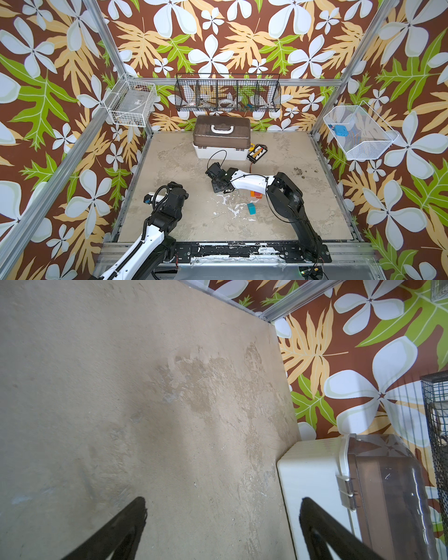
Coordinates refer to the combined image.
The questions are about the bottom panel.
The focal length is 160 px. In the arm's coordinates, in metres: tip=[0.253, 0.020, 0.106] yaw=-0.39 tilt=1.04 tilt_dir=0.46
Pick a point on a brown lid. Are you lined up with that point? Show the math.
Brown lid: pixel (394, 497)
Spot straight below the gripper: (147, 490)
Error right in the image ≈ 0.300 m
Error up in the image ≈ -0.027 m
Image right, in the arm's axes = (cos(yaw), sin(yaw)) = (cos(-0.39), sin(-0.39)) = (0.925, -0.380)
Image up, in the arm's axes = (-sin(yaw), cos(yaw)) = (0.380, 0.925)
Move = error right × image right + error up × image up = 0.300 × (0.925, -0.380) + (-0.027) × (0.380, 0.925) = (0.267, -0.139) m
Goal = tip + move = (0.253, 0.020) + (0.267, -0.139) = (0.520, -0.119) m
Length of the move = √(0.267² + (-0.139)²) = 0.301 m
Lined up (within 0.02 m)? 0.301 ≥ 0.02, so no
